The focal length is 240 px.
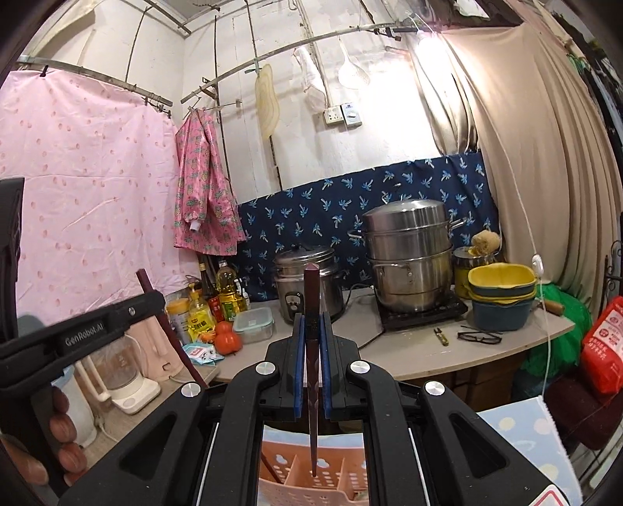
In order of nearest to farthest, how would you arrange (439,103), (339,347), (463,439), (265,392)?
1. (463,439)
2. (265,392)
3. (339,347)
4. (439,103)

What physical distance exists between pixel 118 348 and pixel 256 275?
2.679 feet

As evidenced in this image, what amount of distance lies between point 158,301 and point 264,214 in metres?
0.976

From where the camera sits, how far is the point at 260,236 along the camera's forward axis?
3.699ft

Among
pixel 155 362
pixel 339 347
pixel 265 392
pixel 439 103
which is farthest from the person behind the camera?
pixel 439 103

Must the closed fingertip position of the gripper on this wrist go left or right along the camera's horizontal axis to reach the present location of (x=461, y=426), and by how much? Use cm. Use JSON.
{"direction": "right", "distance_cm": 4.1}

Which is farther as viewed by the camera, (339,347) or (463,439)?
(339,347)

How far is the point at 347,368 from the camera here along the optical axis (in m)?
0.076

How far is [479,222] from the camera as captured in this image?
0.802m

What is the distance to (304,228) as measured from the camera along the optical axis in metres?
1.065

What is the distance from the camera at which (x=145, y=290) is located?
0.152 metres

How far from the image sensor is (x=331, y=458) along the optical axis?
0.738ft

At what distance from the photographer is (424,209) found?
598 millimetres

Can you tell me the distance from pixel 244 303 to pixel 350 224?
0.564 meters

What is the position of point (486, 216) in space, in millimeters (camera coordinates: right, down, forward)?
(698, -185, 780)

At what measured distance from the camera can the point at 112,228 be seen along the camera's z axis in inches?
25.79

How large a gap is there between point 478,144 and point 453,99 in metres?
0.235

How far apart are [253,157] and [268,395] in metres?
1.271

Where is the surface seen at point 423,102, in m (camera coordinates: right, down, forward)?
(0.546, -0.793, 0.911)

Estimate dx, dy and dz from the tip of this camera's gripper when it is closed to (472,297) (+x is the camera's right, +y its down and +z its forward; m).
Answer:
(0.427, 0.059, 0.411)

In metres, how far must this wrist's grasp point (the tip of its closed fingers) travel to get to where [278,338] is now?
0.716

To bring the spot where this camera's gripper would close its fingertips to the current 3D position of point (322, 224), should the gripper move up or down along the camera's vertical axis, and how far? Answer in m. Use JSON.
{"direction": "up", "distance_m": 0.200}

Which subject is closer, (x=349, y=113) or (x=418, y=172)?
(x=418, y=172)

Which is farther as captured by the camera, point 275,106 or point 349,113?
point 349,113

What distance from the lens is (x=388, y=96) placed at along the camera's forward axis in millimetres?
954

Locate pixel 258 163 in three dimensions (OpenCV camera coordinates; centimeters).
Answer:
(-28.2, -51.1, 115.5)

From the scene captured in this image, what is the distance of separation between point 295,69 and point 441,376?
5.028ft
